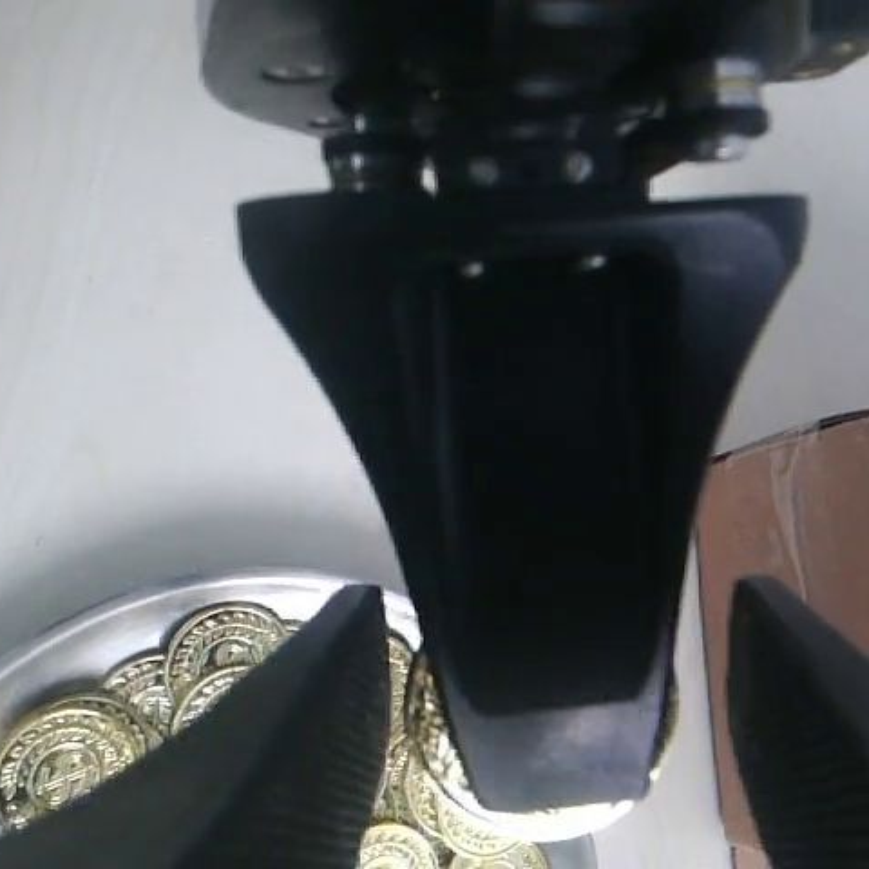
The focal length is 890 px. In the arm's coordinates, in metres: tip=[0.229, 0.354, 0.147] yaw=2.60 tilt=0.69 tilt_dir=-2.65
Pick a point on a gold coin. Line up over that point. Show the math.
Gold coin: pixel (229, 634)
Spot straight below the gripper: (561, 649)
Gap right in the picture ≈ -0.028 m
Gap up in the picture ≈ -0.004 m
Picture right, in the arm's axes = (cos(yaw), sin(yaw)) = (cos(2.60), sin(2.60)) = (-0.857, 0.516)
Picture up, in the arm's axes = (-sin(yaw), cos(yaw)) = (-0.516, -0.857)
Move = gap right × picture right + gap up × picture up = -0.028 × (-0.857, 0.516) + (-0.004) × (-0.516, -0.857) = (0.026, -0.011) m
Goal = tip + move = (0.229, 0.354) + (0.026, -0.011) = (0.255, 0.343) m
Distance to move = √(0.026² + (-0.011)²) = 0.028 m
Lined up to begin with (within 0.02 m)? 0.028 ≥ 0.02, so no
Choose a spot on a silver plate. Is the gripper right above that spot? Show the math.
Silver plate: pixel (78, 650)
Spot straight below the gripper: (561, 649)
Gap right in the picture ≈ -0.065 m
Gap up in the picture ≈ -0.009 m
Picture right, in the arm's axes = (cos(yaw), sin(yaw)) = (cos(2.60), sin(2.60)) = (-0.857, 0.516)
Picture up, in the arm's axes = (-sin(yaw), cos(yaw)) = (-0.516, -0.857)
Move = gap right × picture right + gap up × picture up = -0.065 × (-0.857, 0.516) + (-0.009) × (-0.516, -0.857) = (0.060, -0.026) m
Goal = tip + move = (0.229, 0.354) + (0.060, -0.026) = (0.289, 0.328) m
Distance to move = √(0.060² + (-0.026)²) = 0.065 m
Lined up (within 0.02 m)? 0.065 ≥ 0.02, so no
